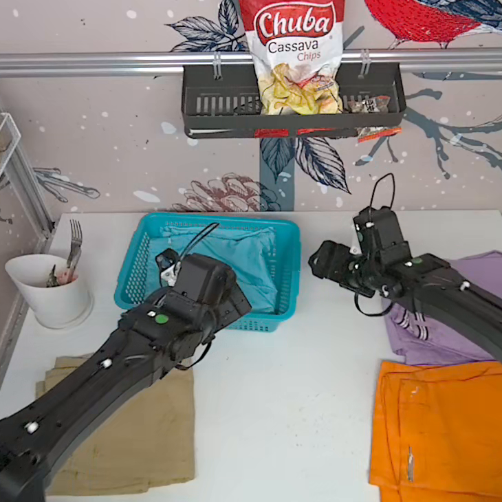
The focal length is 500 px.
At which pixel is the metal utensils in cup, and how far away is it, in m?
(68, 274), 1.020 m
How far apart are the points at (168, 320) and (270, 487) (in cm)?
40.5
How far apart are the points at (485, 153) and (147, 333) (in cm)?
95.3
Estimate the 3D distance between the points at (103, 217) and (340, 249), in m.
0.659
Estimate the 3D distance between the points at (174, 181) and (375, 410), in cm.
69.4
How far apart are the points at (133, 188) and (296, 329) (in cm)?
53.4
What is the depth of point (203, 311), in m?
0.653
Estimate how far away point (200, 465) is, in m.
0.864
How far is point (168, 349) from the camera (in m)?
0.579
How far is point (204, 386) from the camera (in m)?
0.948
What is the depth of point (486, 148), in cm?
116.4
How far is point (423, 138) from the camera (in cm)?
114.3
